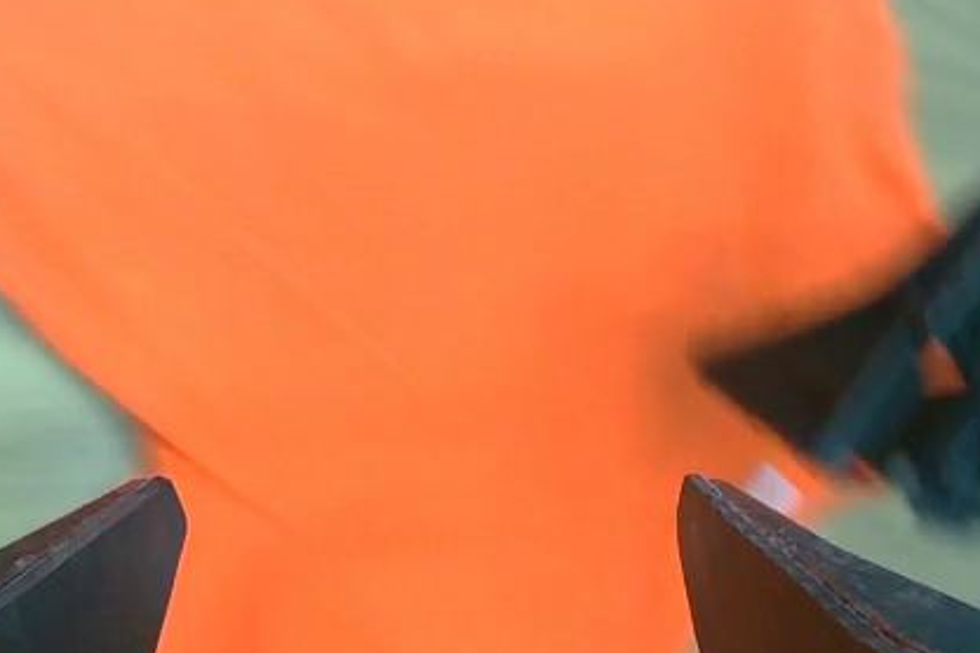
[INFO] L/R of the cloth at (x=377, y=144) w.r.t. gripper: left
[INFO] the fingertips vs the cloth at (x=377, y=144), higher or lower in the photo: lower
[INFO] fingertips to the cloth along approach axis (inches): 7.9
